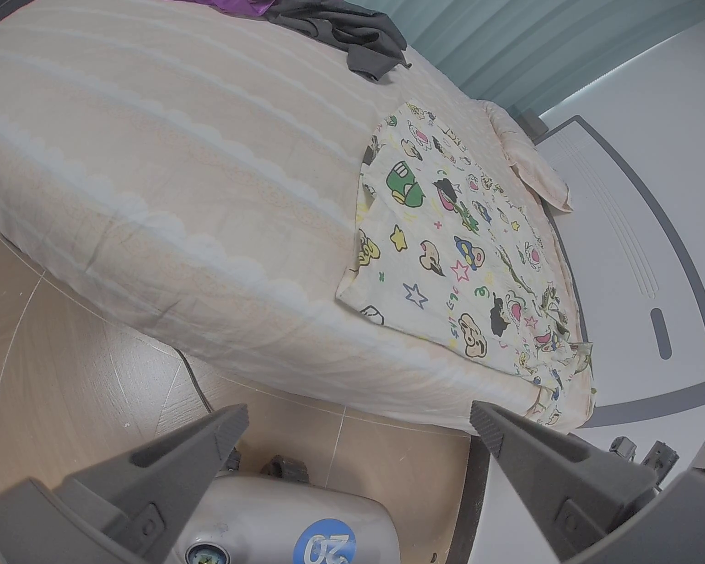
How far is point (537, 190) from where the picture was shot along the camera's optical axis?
766 mm

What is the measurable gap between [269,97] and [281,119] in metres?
0.038

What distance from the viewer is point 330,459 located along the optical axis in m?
0.491

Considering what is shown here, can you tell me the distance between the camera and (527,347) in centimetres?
29.2

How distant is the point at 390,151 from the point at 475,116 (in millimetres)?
888

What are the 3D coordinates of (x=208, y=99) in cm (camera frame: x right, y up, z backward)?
(-12.4, 15.7, -15.5)

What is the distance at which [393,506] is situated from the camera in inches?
19.89

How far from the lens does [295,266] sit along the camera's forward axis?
0.152 m

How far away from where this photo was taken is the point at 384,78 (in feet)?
1.251

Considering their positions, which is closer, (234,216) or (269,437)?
(234,216)

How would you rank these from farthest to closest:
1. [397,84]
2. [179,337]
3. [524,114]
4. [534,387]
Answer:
[524,114]
[397,84]
[534,387]
[179,337]

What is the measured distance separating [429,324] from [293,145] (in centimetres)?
19.1

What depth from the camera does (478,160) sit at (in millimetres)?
483

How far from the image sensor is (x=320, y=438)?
0.504 meters

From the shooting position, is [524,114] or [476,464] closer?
[476,464]

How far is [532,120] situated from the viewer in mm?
1114

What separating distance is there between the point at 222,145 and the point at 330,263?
0.397 ft

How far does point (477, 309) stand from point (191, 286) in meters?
0.266

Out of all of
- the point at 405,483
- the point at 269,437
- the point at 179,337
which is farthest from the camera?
the point at 405,483

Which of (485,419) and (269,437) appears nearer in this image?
(485,419)

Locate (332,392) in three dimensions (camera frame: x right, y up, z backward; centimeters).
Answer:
(-2.1, -11.2, -22.7)

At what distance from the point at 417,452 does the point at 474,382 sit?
0.588 m

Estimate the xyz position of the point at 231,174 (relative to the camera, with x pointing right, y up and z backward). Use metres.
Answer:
(-0.083, 0.074, -0.146)
